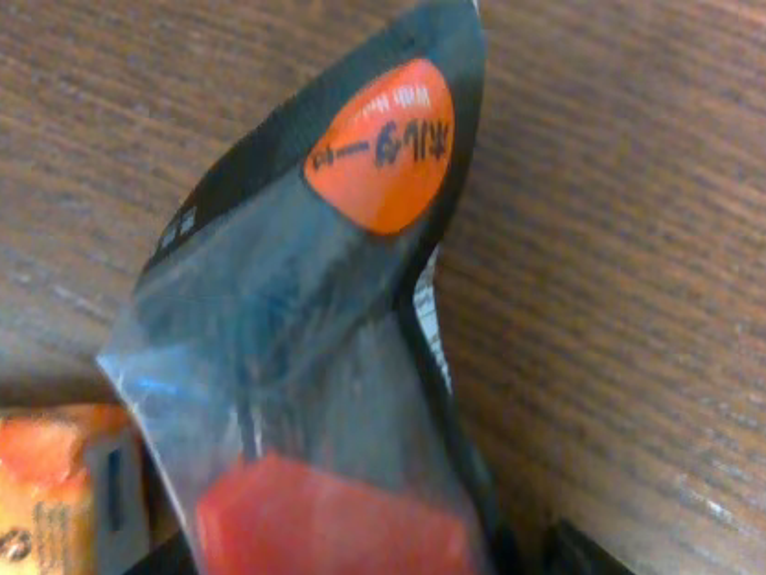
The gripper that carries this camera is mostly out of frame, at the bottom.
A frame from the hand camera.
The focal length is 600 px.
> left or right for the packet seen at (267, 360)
For the packet seen at (267, 360), it's left.
